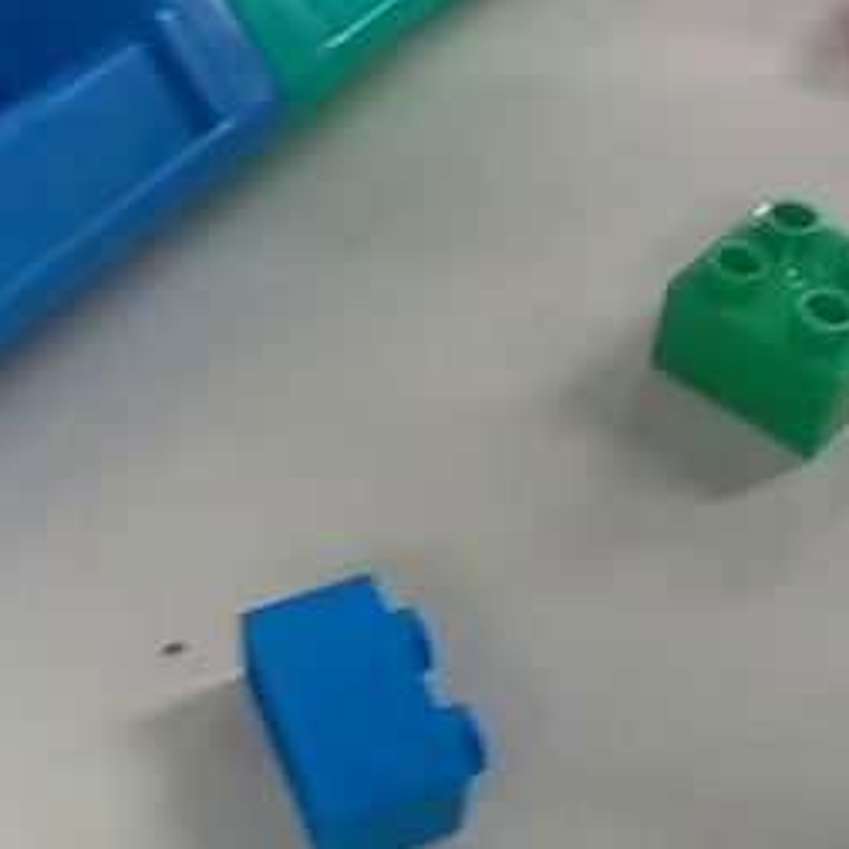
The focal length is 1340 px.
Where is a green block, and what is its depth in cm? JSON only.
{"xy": [793, 301], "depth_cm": 21.6}
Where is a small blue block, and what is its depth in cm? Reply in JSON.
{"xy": [379, 756], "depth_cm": 16.3}
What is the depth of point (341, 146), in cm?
28.0
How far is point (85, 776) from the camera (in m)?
0.18
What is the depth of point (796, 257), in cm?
22.3
